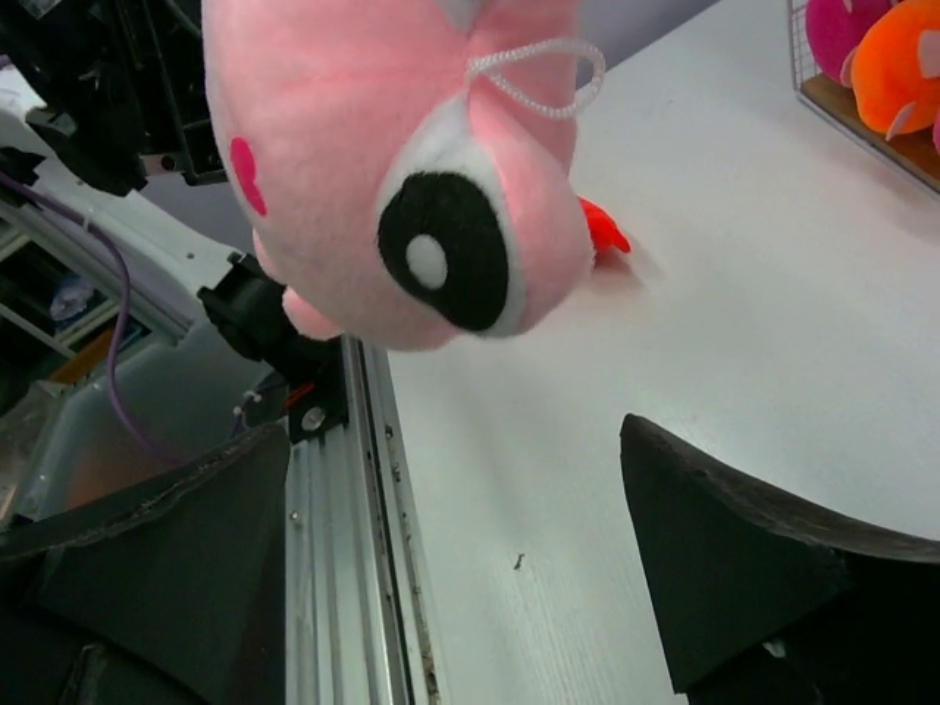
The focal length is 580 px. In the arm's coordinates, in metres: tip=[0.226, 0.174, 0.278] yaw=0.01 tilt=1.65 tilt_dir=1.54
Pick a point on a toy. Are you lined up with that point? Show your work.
Toy: at (397, 132)
Where the gripper would land if it went straight down: (665, 693)
Gap right in the picture ~ 0.024 m (measured parallel to the ground, though from here the point appears left of the landing spot)
Gap up in the picture ~ 0.011 m
Picture right, in the arm's axes = (cos(yaw), sin(yaw)) = (cos(0.01), sin(0.01)) = (1.000, 0.010)
Picture up, in the arm's axes = (-sin(yaw), cos(yaw)) = (-0.010, 1.000)
Move = gap right * picture right + gap up * picture up = 0.024 * (1.000, 0.010) + 0.011 * (-0.010, 1.000) = (0.024, 0.011) m
New position = tip + move = (0.226, 0.174) + (0.024, 0.011) = (0.250, 0.185) m
Length of the move = sqrt(0.024**2 + 0.011**2) = 0.026 m
Lined up (within 0.02 m)? 0.026 >= 0.02, so no
